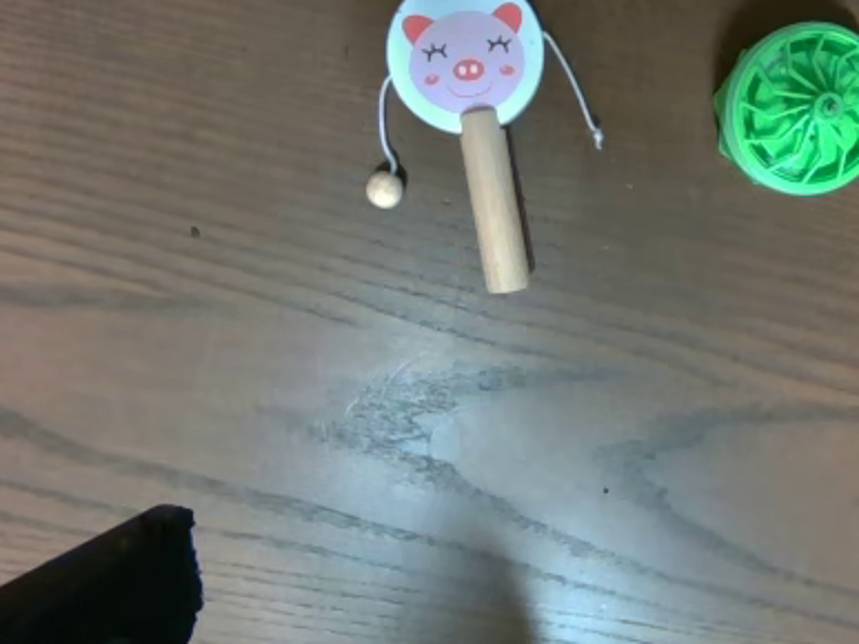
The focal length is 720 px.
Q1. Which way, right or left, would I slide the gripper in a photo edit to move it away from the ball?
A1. Right

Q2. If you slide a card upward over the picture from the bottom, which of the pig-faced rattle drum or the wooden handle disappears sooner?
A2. The wooden handle

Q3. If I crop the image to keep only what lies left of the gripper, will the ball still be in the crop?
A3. Yes

